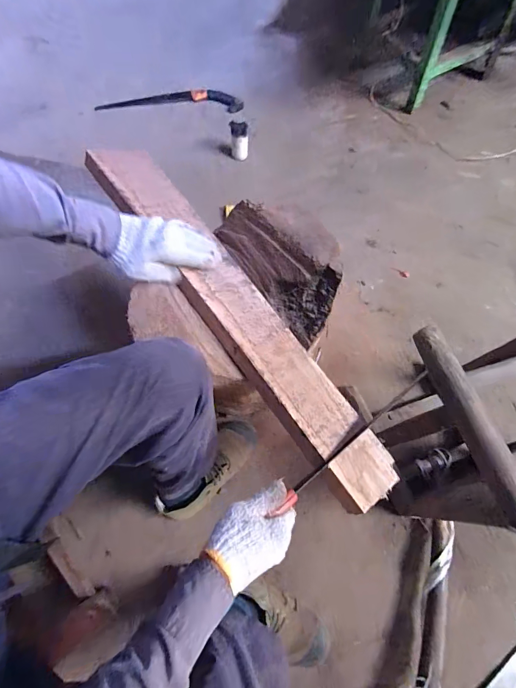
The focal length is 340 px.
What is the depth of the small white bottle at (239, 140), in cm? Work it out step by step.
Edges: (238, 121), (240, 161)
Actual size: about 13.1 cm
Size in the image = sqrt((240 - 238)^2 + (161 - 121)^2) = 40 px
Distance = focal length * actual size / size in the image = 340 * 13.1 / 40 = 111.3 cm
